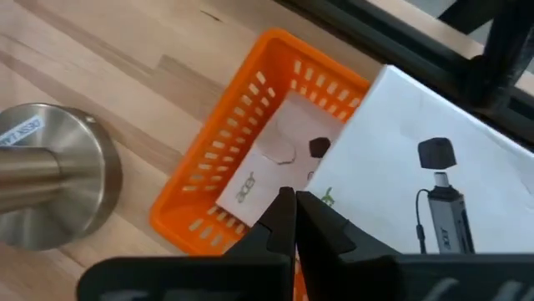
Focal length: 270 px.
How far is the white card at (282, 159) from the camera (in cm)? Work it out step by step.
Actual size ≈ 9.2 cm
Endpoints: (241, 221), (317, 107)
Size in pixels = √((317 − 241)² + (221 − 107)²) = 137 px
Distance = focal length × actual size ÷ size in pixels = 270 × 9.2 ÷ 137 = 18.1 cm
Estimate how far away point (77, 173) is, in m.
0.18
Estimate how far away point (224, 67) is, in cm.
18.8
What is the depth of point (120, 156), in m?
0.19
